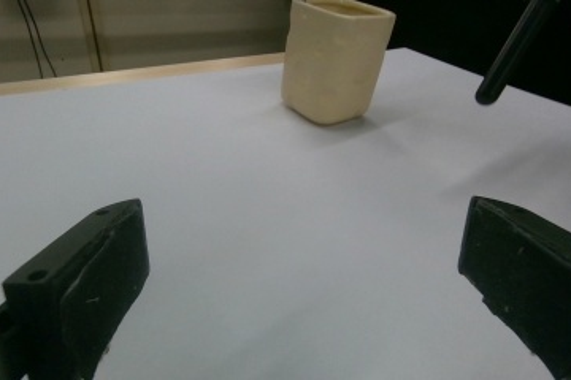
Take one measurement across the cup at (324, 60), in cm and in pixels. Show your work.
Real size ≈ 9.4 cm
Edges: (286, 55), (379, 68)
Size in pixels = √((379 - 286)² + (68 - 55)²) = 94 px
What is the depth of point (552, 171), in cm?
33.9
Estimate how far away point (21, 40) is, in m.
1.167
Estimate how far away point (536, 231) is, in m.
0.072
